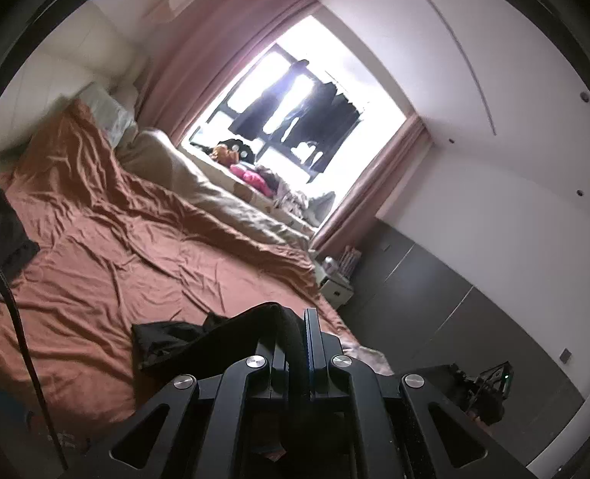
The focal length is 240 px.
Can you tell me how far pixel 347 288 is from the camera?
83.97 inches

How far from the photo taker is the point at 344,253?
233.2 centimetres

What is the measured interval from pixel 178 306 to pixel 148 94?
5.123 feet

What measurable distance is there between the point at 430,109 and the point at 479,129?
546 mm

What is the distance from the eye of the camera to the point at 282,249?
1.425 meters

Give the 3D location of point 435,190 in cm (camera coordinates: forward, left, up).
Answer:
(203.4, -140.4, 51.3)

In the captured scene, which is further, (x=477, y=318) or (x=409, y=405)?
(x=477, y=318)

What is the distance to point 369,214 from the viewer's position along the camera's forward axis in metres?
2.316

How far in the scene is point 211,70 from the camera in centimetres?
128.1

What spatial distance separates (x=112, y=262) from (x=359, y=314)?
6.686 feet

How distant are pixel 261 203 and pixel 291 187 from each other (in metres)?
0.414

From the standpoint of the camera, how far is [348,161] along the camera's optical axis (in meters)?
2.554

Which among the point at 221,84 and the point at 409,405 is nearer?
the point at 409,405

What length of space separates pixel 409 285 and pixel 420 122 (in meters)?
1.696

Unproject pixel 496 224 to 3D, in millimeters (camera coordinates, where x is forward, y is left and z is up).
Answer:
(1420, -1665, 149)

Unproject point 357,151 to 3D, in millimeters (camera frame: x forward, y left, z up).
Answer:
(2516, -717, 1011)

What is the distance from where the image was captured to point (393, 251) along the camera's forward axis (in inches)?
83.63

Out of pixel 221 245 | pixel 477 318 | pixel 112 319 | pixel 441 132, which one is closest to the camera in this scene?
pixel 112 319

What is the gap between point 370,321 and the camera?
6.444 ft

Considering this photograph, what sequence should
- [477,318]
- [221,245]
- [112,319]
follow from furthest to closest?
[477,318] → [221,245] → [112,319]

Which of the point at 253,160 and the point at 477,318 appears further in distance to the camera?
the point at 253,160

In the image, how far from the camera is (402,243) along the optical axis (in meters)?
2.077

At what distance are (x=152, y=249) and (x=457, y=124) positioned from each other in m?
2.400
